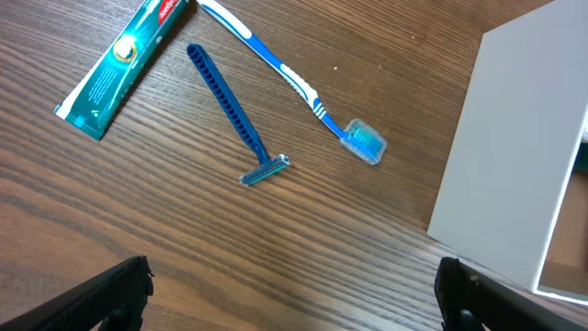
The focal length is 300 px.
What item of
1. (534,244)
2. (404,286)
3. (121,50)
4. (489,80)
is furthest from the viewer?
(404,286)

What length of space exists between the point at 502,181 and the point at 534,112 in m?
0.05

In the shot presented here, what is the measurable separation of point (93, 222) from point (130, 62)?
0.408 feet

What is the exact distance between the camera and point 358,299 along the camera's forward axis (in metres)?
0.26

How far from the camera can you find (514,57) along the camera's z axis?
0.22 m

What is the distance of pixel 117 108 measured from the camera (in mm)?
223

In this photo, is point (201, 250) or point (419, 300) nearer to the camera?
point (201, 250)

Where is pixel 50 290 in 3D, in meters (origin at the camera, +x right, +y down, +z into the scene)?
(-0.191, 0.096, 0.230)

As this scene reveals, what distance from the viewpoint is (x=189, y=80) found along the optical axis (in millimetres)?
229

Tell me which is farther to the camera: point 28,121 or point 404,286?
point 404,286

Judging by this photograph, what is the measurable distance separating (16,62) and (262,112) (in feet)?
0.59

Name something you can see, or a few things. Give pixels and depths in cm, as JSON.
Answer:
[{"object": "blue razor", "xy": [231, 106], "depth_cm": 23.0}, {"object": "blue-white toothbrush", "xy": [303, 87], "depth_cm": 23.2}, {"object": "teal toothpaste tube", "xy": [124, 59], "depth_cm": 20.9}]

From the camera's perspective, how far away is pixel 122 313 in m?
0.08

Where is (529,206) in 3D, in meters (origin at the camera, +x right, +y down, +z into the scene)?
(0.136, 0.023, 0.171)

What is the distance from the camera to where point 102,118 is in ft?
0.72

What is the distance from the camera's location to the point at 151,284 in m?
0.10

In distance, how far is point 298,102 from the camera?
0.24 metres

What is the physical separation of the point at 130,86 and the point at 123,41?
0.03 meters
